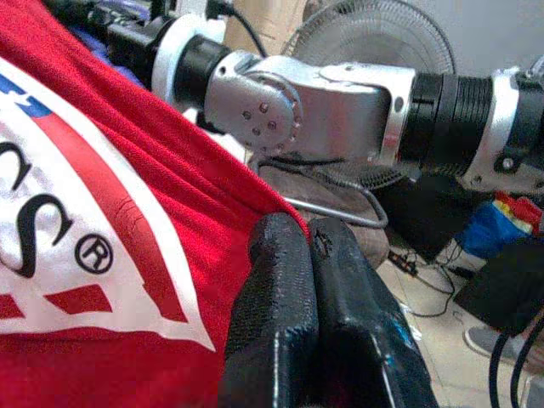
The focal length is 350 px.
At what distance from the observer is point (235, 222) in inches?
4.75

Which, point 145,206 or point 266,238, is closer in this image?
point 266,238

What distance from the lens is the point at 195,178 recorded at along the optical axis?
12.1 cm

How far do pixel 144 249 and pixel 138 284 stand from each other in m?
0.017

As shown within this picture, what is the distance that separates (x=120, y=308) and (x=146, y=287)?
1.9cm

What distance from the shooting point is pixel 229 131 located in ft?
0.773

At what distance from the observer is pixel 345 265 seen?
0.228ft

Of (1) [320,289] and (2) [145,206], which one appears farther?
(2) [145,206]

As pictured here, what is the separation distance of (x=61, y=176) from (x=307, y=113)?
0.134m

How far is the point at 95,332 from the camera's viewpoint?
149 millimetres

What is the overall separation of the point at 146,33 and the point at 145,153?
0.138 m

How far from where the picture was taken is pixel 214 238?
0.123 m

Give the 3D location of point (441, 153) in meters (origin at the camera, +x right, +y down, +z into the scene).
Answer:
(0.096, -0.030, 0.197)

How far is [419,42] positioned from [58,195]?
2.453 ft

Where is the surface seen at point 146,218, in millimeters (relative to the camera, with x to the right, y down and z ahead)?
(-47, 4, 126)

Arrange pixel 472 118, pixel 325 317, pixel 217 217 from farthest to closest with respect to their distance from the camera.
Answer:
pixel 472 118 > pixel 217 217 > pixel 325 317

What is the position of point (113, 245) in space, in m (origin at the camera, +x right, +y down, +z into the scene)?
(-0.063, 0.015, 0.133)

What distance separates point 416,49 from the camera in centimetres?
69.6

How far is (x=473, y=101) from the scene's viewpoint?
184 mm

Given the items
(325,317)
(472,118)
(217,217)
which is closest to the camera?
(325,317)

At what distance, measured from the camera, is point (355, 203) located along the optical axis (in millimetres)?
914

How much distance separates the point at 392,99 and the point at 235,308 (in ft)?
0.532

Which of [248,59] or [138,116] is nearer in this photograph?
[138,116]
